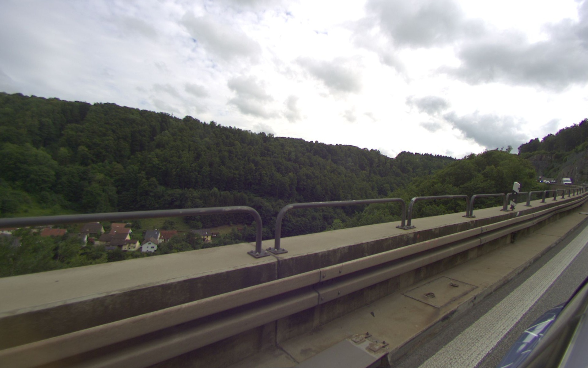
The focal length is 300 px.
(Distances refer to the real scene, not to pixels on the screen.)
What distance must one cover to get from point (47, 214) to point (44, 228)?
1397 centimetres

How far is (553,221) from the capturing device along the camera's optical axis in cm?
1041

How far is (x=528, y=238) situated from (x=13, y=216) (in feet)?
31.4

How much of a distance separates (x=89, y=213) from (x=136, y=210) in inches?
9.7

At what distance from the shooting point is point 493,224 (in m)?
5.54

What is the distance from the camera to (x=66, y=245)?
1462cm

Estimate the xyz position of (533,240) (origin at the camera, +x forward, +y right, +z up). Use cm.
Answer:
(719, 575, -138)

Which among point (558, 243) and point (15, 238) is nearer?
point (558, 243)

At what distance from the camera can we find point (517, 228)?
6752 millimetres

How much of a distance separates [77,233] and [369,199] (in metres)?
16.5

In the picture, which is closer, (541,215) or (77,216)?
(77,216)

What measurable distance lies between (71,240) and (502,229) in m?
17.4

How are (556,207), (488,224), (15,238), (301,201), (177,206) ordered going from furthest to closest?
(15,238) > (556,207) > (488,224) > (301,201) > (177,206)

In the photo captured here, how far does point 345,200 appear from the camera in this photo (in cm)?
318

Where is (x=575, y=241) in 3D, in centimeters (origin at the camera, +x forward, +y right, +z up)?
(782, 733, -151)

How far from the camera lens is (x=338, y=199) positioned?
313cm

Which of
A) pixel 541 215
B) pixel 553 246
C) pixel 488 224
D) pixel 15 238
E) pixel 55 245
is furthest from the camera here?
pixel 55 245

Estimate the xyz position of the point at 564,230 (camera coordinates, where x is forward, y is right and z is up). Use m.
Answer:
(8.74, 7.88, -1.39)

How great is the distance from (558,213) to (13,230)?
20.3 metres

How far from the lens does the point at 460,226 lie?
16.4ft

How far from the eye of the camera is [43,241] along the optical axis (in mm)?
13653

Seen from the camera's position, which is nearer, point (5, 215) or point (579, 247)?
point (5, 215)

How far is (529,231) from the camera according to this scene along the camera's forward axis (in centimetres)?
809
